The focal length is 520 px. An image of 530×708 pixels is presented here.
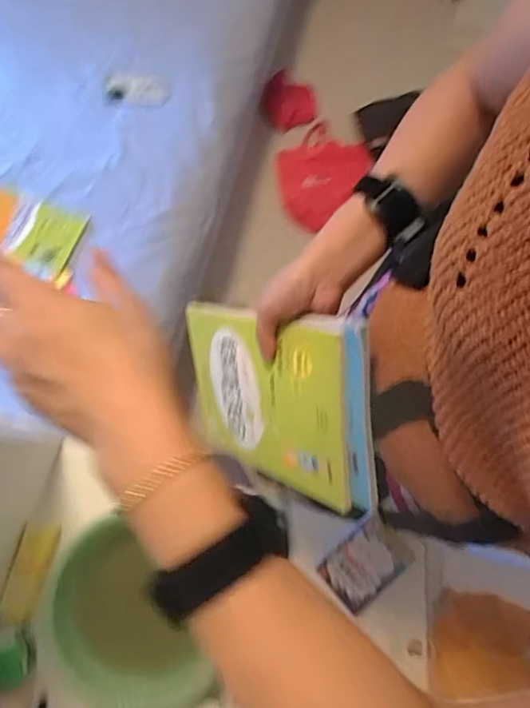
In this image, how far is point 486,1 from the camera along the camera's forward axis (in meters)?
1.693

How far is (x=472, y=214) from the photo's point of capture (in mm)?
263

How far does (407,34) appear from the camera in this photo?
1815mm

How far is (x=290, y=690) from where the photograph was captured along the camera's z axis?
0.204m

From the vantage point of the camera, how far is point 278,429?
50.9cm

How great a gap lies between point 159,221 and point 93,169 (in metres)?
0.209

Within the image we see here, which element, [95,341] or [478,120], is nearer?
[95,341]

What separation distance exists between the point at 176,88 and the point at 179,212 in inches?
15.50

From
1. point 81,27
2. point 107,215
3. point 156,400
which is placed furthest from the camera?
point 81,27

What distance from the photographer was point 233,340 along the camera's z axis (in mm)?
540

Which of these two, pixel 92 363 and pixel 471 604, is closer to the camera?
pixel 92 363

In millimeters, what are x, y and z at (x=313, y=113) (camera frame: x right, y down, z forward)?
(162, -807, 1757)

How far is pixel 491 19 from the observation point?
172.4 cm

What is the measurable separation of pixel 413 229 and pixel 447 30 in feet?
5.787

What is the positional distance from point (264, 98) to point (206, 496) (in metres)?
1.721

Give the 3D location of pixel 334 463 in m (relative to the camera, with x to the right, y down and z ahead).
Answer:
(0.063, 0.099, 0.474)

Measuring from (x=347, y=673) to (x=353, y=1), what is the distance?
2100 mm

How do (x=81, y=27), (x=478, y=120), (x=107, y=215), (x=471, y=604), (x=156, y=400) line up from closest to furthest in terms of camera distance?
(x=156, y=400) < (x=478, y=120) < (x=471, y=604) < (x=107, y=215) < (x=81, y=27)

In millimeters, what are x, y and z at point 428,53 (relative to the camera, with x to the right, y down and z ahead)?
(571, -1052, 1828)

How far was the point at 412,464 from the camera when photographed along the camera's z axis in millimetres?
449

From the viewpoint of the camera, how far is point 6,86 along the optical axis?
1541mm

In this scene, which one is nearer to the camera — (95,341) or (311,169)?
(95,341)

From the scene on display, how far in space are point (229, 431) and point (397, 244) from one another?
0.281 metres
